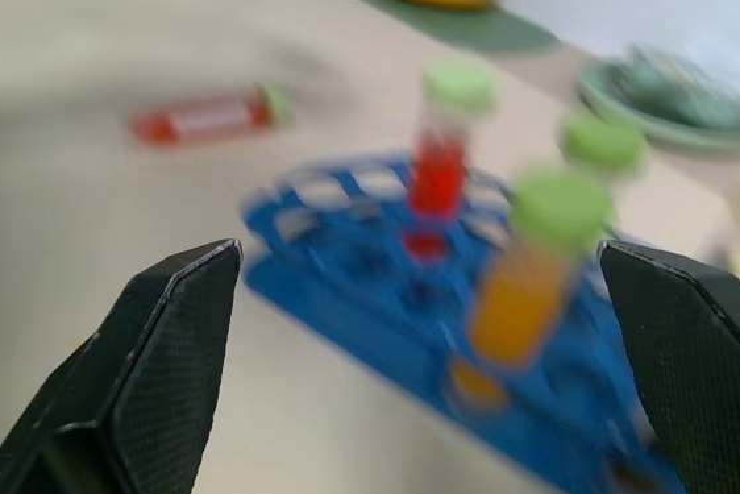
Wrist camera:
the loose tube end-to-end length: 0.106 m
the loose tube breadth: 0.032 m
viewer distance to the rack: 0.229 m
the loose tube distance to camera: 0.380 m
